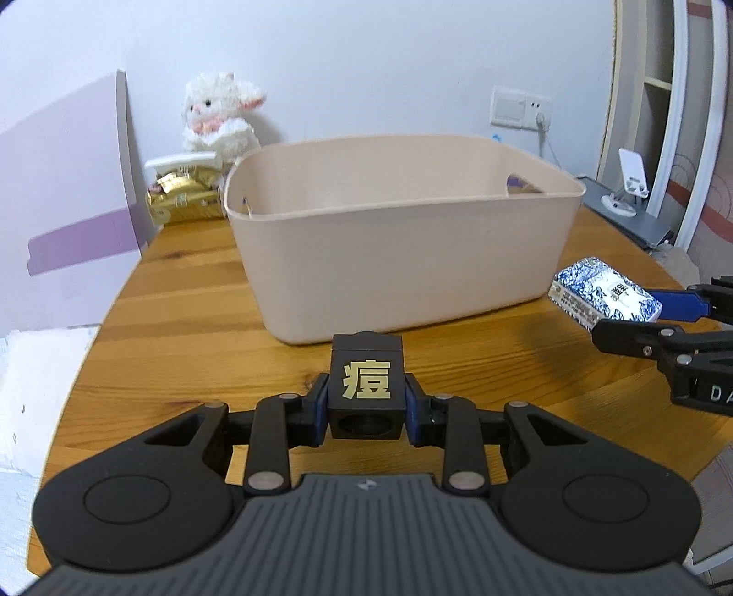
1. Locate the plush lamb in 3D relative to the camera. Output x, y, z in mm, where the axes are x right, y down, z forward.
(-253, -327, 473)
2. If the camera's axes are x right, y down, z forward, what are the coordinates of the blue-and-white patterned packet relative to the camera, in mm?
(127, -4, 167)
